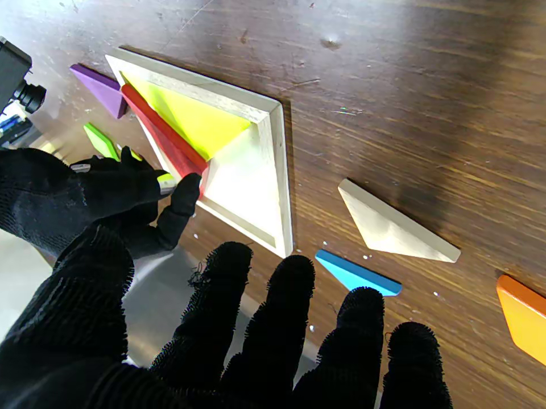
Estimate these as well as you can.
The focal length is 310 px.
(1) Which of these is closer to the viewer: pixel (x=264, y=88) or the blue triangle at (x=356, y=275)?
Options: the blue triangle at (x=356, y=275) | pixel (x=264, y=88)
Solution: pixel (x=264, y=88)
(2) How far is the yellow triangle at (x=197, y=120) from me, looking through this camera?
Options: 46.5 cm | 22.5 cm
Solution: 22.5 cm
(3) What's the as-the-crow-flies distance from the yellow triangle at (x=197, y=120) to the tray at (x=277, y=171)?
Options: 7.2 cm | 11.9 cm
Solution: 7.2 cm
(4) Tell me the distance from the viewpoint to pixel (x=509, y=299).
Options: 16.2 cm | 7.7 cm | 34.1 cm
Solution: 16.2 cm
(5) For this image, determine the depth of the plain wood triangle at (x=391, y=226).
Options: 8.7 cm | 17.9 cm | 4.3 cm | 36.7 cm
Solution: 17.9 cm
